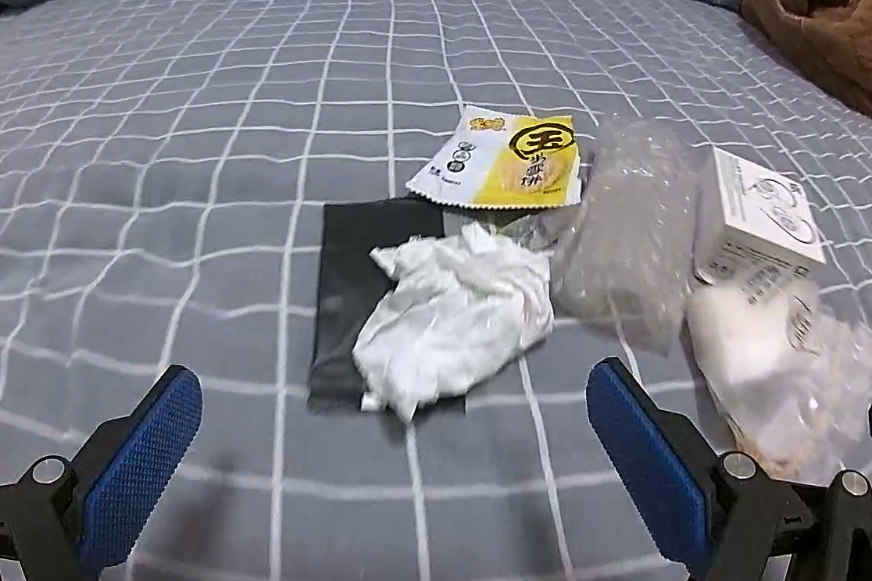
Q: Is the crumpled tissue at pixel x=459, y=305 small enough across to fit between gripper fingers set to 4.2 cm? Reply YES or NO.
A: NO
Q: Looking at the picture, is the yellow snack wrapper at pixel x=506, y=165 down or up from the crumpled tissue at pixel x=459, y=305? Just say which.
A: up
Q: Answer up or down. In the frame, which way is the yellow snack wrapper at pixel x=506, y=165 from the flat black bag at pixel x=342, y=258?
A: up
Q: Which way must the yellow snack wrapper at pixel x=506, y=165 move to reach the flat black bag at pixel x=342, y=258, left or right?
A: left
